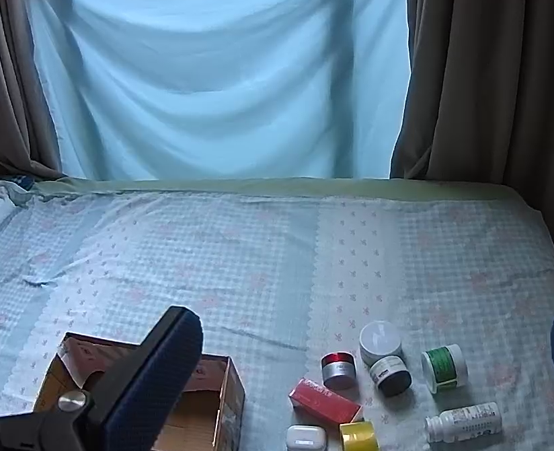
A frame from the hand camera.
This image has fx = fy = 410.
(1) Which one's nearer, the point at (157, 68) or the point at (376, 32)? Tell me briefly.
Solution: Closer: the point at (376, 32)
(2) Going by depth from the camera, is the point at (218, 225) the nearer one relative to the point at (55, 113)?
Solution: yep
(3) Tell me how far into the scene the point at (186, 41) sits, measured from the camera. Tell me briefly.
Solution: 1082 millimetres from the camera.
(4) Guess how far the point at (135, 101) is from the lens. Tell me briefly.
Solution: Estimated at 1227 millimetres.
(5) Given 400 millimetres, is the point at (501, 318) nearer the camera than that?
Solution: nope
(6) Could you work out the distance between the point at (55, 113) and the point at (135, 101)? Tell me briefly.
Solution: It's about 398 millimetres.
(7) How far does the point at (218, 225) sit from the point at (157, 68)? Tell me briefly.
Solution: Just about 557 millimetres.
